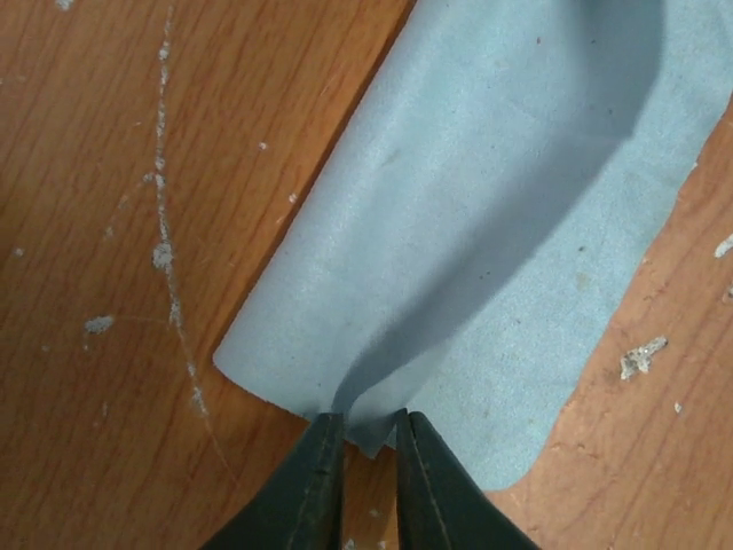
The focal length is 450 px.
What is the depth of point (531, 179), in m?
0.101
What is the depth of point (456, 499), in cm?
5.9
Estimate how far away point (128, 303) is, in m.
0.100
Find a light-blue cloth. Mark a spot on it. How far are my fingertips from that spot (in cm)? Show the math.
Where the fingertips would meet: pixel (369, 440), depth ≈ 9.5 cm
Light-blue cloth: pixel (449, 274), depth ≈ 10.1 cm
Ahead = object depth - fingertip depth = 10.1 - 9.5 = 0.6 cm
Right of the fingertips ≈ 1.8 cm
Down from the fingertips ≈ -3.5 cm
Total distance = sqrt(ahead^2 + right^2 + down^2) = sqrt(0.6^2 + 1.8^2 + (-3.5)^2) = 4.0 cm
